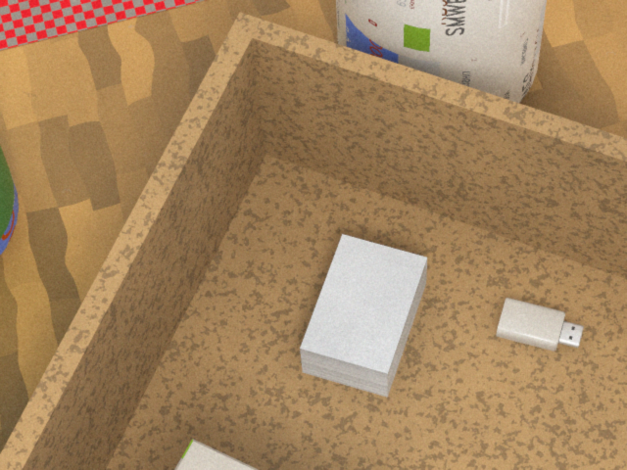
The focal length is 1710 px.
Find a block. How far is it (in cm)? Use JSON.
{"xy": [363, 315], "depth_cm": 56.2}
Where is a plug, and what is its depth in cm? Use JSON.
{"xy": [537, 325], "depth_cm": 57.2}
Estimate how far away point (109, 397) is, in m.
0.54
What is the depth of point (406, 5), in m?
0.55
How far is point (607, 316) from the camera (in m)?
0.58
